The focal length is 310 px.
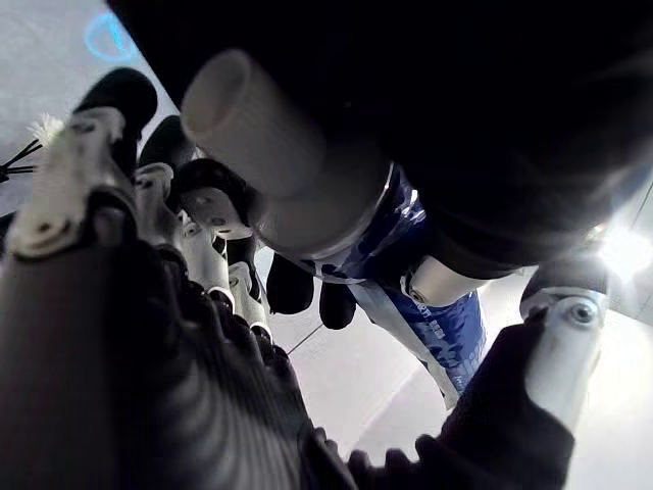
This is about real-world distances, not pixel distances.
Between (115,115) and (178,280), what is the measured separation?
4.1 cm

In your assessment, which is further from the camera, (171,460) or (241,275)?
(241,275)

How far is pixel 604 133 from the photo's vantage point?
4.6cm

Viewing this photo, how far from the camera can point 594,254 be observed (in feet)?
0.306

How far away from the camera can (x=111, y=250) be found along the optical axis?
61 millimetres

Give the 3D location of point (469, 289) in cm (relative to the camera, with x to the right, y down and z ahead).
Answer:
(3.8, 0.9, 8.7)

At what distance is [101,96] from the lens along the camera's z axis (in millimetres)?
73

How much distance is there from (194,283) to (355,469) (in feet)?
0.235

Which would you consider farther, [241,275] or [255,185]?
[241,275]

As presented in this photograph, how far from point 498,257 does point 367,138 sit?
3.8 cm

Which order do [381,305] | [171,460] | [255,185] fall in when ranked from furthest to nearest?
1. [381,305]
2. [255,185]
3. [171,460]

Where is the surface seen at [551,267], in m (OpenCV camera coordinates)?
(0.066, 0.003, 0.095)

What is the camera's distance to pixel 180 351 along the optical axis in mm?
62

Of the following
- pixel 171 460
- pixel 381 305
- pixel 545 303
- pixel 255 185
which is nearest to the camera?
pixel 171 460

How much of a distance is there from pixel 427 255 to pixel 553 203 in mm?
33

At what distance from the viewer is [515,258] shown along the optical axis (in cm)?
6.7

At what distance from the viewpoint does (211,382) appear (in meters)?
0.063

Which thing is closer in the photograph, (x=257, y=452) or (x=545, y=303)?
(x=257, y=452)

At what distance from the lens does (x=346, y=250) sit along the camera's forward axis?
83mm

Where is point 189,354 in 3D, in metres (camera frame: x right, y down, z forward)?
(-0.030, 0.020, 0.063)

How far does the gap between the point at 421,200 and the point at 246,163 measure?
0.039 metres

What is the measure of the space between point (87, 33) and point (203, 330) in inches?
19.68

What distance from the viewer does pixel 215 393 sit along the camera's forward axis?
62 millimetres
